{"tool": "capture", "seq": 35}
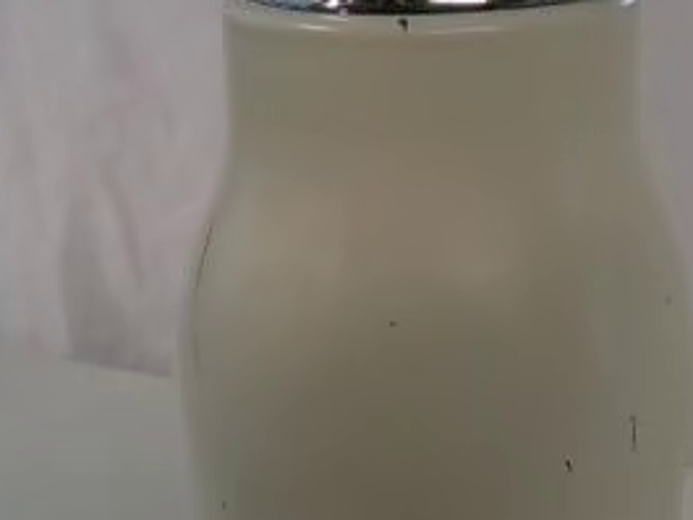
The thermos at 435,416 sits 11.1 centimetres from the camera.
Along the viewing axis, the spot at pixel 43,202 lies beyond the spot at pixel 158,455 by 15.8 centimetres.
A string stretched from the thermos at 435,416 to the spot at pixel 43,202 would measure 58.8 centimetres.
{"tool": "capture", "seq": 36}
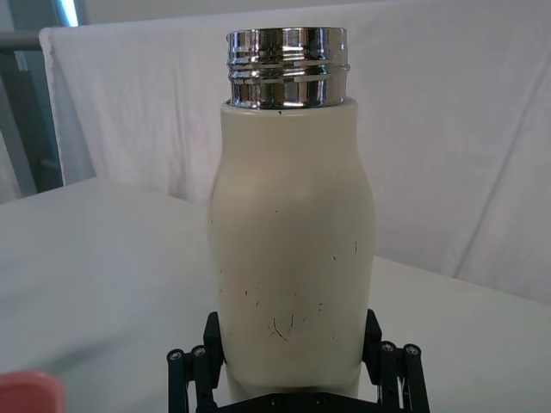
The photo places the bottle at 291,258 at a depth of 11.4 centimetres.
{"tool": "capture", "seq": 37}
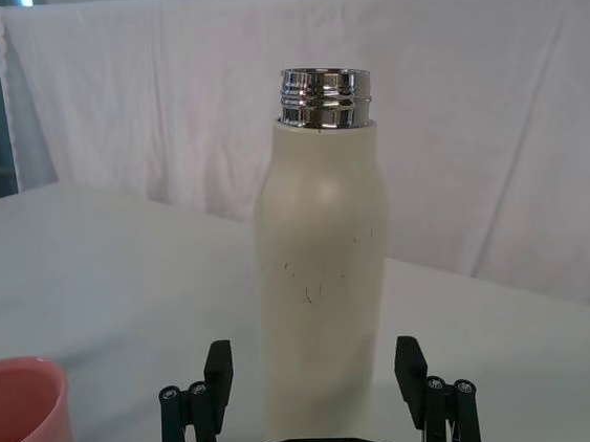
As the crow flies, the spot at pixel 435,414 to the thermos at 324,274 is 6.8 centimetres.
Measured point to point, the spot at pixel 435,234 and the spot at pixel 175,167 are 44.4 centimetres apart.
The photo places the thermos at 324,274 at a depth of 18.0 centimetres.
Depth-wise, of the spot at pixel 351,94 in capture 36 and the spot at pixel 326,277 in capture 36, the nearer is the spot at pixel 326,277 in capture 36.
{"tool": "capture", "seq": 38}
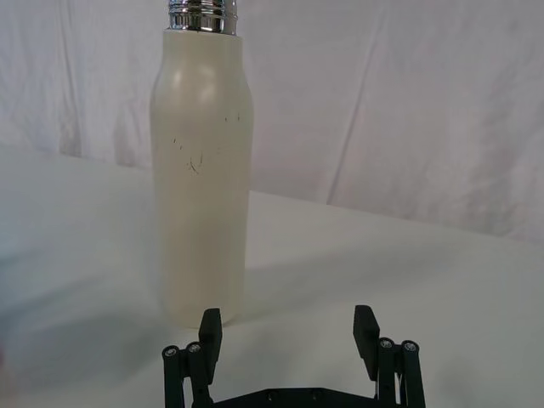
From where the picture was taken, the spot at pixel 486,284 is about 34.9 centimetres away.
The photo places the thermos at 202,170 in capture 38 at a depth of 20.3 centimetres.
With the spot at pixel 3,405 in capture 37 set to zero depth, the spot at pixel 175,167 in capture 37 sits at 49.8 centimetres.
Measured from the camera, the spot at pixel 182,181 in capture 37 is 71.8 centimetres away.
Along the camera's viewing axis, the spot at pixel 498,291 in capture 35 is 10.8 centimetres out.
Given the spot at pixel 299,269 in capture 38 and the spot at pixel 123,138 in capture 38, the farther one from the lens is the spot at pixel 123,138 in capture 38.
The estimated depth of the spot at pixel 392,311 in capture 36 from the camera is 35.9 centimetres.
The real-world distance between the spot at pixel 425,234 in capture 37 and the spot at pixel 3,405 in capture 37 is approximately 45.0 centimetres.
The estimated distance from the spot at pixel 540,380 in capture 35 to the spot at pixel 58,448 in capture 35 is 44.5 centimetres.
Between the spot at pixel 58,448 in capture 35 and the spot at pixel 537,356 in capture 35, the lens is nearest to the spot at pixel 537,356 in capture 35.
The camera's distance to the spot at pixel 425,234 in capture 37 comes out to 52.3 centimetres.
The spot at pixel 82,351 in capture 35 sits 68.7 centimetres from the camera.
